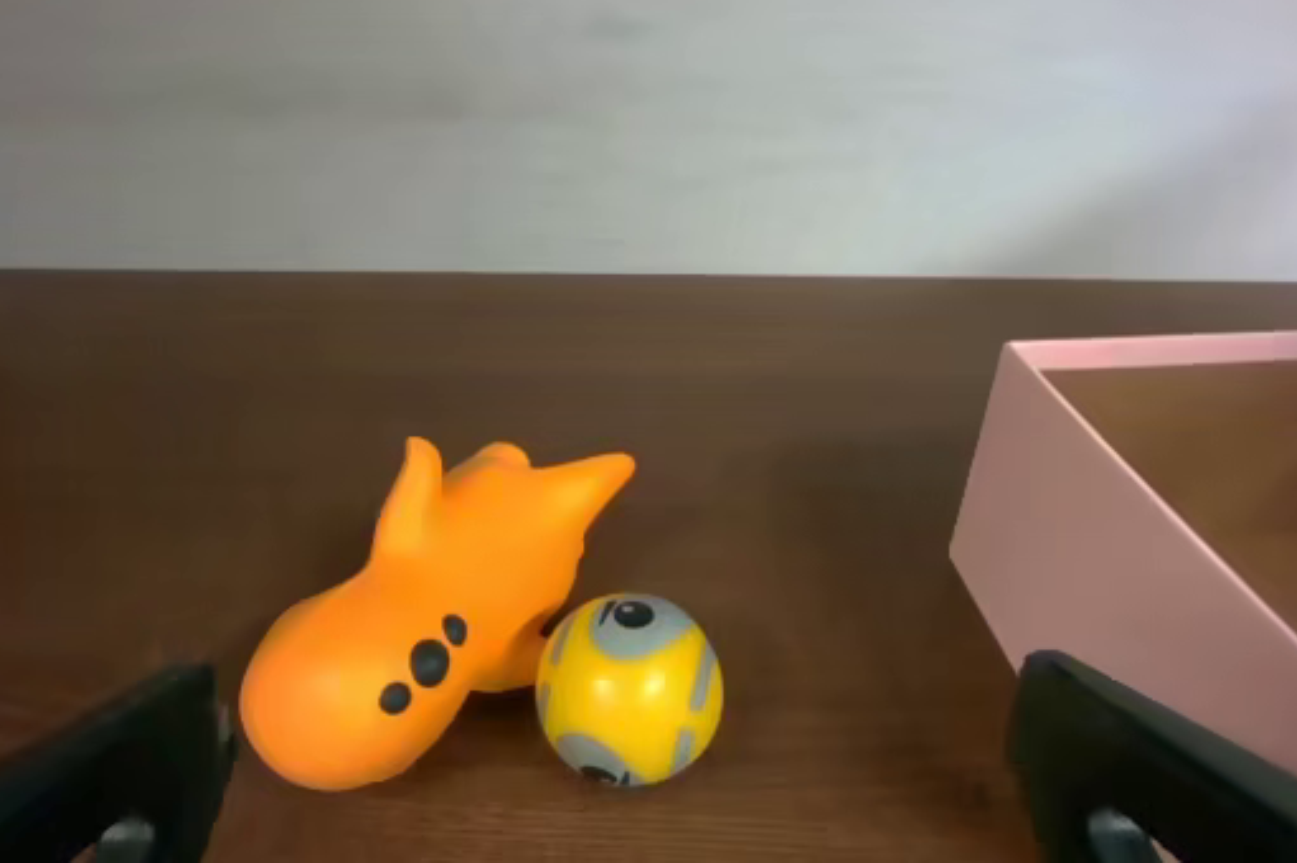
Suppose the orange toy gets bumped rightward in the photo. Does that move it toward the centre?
yes
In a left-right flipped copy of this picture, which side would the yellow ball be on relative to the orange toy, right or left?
left
